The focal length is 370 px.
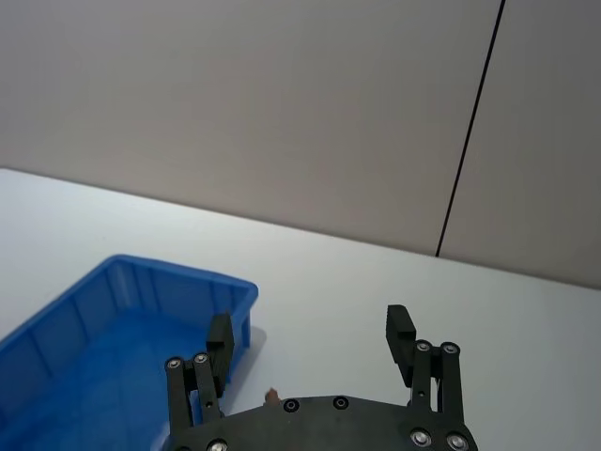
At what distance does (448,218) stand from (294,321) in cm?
26.3

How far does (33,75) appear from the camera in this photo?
658 mm

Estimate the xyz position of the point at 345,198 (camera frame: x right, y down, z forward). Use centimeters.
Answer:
(7.0, -4.1, 56.0)

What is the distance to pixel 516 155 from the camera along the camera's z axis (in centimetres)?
44.8

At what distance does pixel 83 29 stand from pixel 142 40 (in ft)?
0.368

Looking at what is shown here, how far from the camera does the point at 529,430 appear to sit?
1.058ft

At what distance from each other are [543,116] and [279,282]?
0.372 m

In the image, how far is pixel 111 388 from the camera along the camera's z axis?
1.129 feet

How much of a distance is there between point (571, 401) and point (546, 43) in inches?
14.28

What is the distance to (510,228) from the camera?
0.492m

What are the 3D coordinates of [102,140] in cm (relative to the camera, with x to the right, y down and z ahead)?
(-36.1, -15.7, 67.6)

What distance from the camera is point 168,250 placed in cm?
54.8

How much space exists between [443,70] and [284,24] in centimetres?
21.0

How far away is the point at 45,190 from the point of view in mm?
707

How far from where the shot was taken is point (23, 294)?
46.3 cm

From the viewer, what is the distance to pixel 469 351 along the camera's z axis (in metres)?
0.396

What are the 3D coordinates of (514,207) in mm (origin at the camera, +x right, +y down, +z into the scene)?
(280, -25, 478)

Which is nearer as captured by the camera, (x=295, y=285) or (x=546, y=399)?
(x=546, y=399)

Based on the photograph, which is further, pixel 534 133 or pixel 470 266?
pixel 470 266

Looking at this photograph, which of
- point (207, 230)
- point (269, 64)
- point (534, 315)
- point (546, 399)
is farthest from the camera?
point (207, 230)

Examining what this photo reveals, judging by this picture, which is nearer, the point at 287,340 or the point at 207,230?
the point at 287,340

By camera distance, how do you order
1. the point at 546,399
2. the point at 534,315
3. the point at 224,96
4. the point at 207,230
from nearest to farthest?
the point at 546,399, the point at 534,315, the point at 224,96, the point at 207,230

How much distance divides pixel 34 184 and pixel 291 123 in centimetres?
55.2
